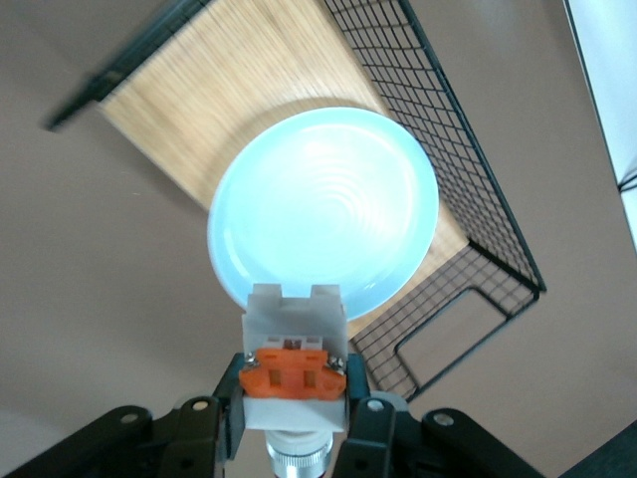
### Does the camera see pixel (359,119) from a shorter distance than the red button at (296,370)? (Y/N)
N

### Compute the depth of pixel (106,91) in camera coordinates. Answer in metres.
The camera is 0.234 m from pixel (106,91).

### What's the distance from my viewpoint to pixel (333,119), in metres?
0.267 m from the camera.

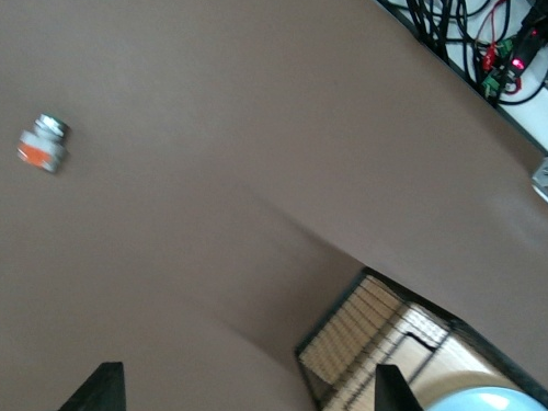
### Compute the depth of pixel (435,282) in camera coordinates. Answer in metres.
The camera is 0.594 m from pixel (435,282).

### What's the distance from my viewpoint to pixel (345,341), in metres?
0.541 m from the camera.

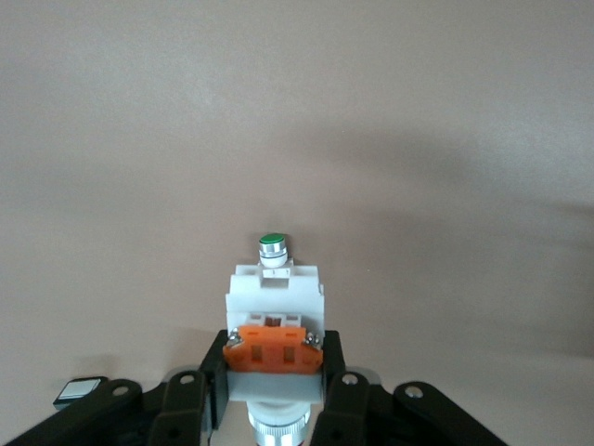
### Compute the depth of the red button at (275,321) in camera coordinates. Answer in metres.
The camera is 0.146 m from the red button at (275,321).

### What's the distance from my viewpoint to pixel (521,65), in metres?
0.325 m from the camera.

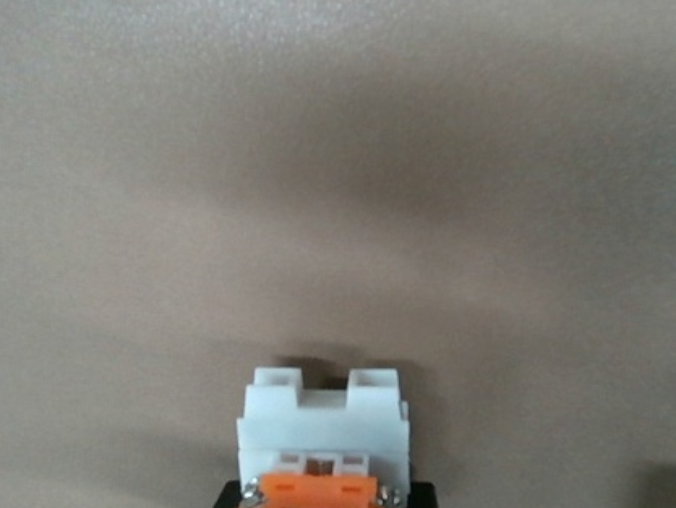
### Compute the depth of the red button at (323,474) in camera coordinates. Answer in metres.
The camera is 0.138 m from the red button at (323,474).

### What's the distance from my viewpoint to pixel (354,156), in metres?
0.138 m from the camera.

